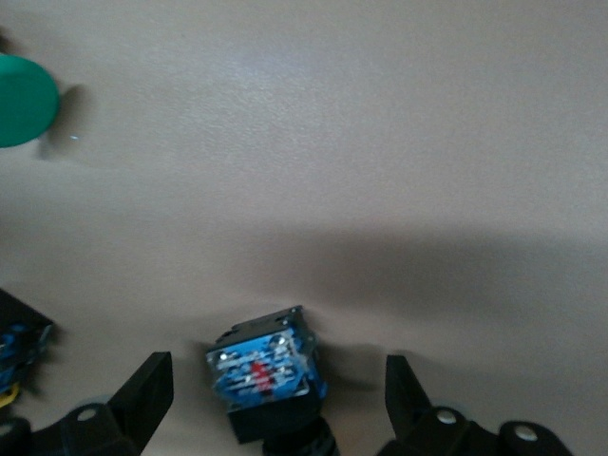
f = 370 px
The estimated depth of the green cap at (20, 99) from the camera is 5.5 in.
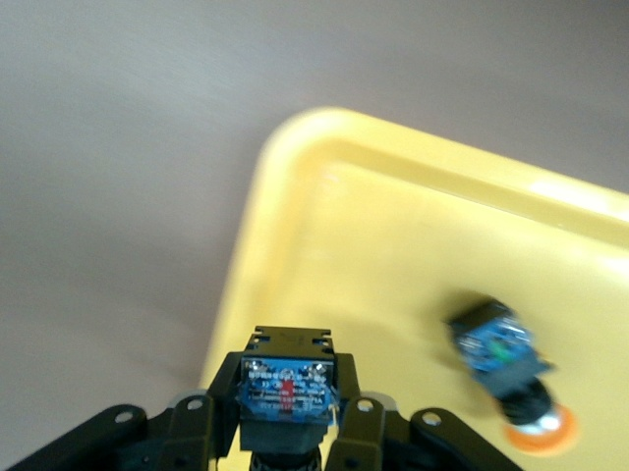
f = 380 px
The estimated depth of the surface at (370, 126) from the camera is 8.0 in.
